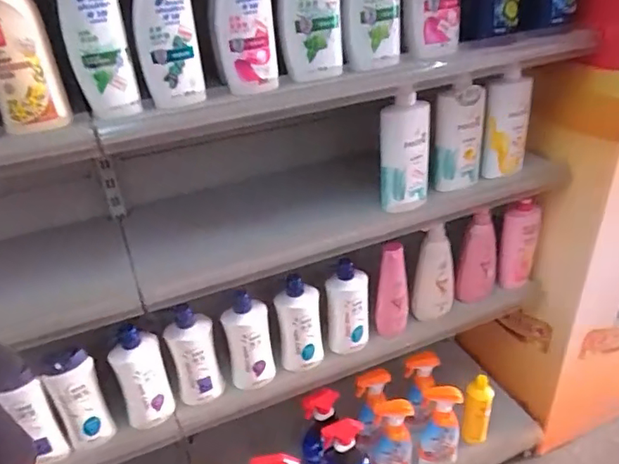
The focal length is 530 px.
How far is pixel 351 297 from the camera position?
1115mm

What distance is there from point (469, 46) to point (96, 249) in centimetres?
77.3

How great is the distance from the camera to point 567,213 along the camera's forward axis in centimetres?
135.4

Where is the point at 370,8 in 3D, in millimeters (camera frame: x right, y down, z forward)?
(98, -361, 856)

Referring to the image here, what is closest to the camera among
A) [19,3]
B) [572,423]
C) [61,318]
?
[19,3]

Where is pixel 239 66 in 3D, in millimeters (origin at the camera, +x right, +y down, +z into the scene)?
(-103, -243, 780)

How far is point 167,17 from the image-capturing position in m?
0.69

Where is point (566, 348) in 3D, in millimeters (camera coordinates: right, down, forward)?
(699, 316, 1445)

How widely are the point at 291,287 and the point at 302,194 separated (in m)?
0.26

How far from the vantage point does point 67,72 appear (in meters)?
0.70

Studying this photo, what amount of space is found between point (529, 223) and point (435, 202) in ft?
1.16

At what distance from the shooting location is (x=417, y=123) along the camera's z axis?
995 mm

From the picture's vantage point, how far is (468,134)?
1.10m

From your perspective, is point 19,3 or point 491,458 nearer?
point 19,3

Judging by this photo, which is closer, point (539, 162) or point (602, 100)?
point (602, 100)

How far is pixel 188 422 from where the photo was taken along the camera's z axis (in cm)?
110.3

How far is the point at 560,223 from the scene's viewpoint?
1.38 m

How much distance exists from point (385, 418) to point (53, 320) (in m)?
0.80

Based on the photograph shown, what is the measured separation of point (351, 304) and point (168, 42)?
64.3 cm

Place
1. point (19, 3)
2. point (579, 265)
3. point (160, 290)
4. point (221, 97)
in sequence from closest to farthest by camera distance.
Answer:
1. point (19, 3)
2. point (221, 97)
3. point (160, 290)
4. point (579, 265)

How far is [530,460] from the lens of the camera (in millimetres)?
1618

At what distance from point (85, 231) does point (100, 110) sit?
367mm

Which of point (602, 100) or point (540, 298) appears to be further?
point (540, 298)
